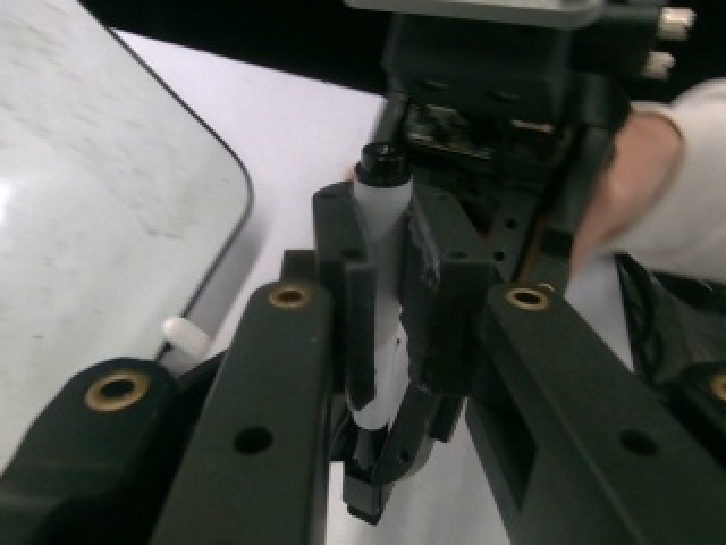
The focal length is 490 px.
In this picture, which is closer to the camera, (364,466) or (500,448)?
(500,448)

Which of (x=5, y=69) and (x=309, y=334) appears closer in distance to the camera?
(x=309, y=334)

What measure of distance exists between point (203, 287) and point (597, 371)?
0.666 ft

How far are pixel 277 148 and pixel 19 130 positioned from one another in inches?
7.96

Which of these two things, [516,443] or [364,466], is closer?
[516,443]

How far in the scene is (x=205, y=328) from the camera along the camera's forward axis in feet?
0.844

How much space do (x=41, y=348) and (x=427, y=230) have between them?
156mm

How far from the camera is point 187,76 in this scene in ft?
1.421

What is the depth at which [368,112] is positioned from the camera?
43.5 centimetres

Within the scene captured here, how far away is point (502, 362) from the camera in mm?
73

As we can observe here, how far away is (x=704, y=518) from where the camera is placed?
46mm

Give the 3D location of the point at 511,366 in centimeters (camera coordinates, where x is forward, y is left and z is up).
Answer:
(7.0, -2.1, -1.3)

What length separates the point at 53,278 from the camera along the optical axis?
0.185 metres

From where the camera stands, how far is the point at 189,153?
258 mm

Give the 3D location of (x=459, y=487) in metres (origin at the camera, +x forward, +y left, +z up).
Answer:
(0.222, -0.043, -0.097)

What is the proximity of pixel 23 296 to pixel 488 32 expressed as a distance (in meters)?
0.181

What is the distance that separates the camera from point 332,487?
213 mm

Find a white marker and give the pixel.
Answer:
(380,296)
